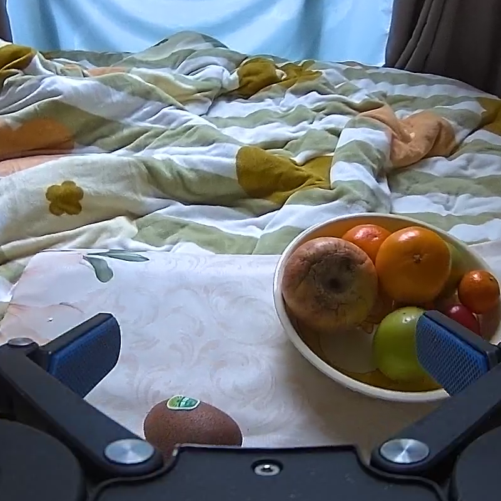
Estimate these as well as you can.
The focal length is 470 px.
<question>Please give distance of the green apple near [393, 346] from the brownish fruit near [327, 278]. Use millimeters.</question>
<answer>Roughly 67 mm.</answer>
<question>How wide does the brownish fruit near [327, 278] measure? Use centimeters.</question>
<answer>6.9 cm wide.</answer>
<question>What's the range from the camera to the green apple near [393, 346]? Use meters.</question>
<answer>Estimated at 0.304 m.</answer>
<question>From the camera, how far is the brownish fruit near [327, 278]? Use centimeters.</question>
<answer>About 32.2 cm.</answer>
